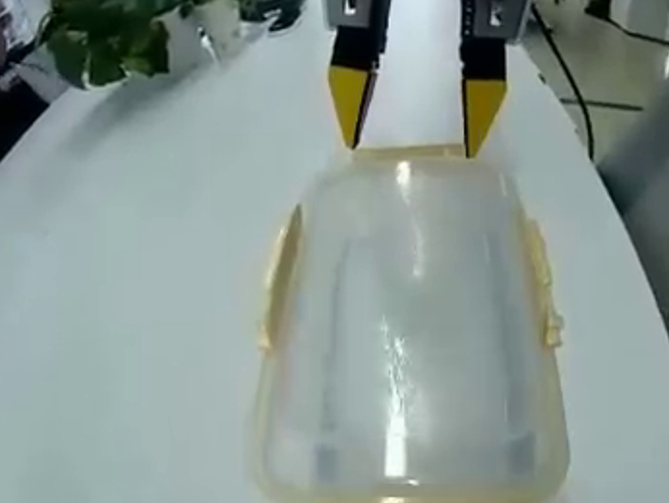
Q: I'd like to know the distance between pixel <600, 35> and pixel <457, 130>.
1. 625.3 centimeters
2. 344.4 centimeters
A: 2. 344.4 centimeters
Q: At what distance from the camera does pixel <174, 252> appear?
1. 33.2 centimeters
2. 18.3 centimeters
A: 1. 33.2 centimeters
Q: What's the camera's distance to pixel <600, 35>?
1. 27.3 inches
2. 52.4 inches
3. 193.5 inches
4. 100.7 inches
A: 4. 100.7 inches
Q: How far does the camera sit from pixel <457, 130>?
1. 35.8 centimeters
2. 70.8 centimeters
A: 1. 35.8 centimeters
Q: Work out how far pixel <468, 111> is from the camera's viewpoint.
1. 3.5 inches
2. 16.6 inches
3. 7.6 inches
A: 3. 7.6 inches
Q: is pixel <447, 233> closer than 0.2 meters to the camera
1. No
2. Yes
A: 1. No
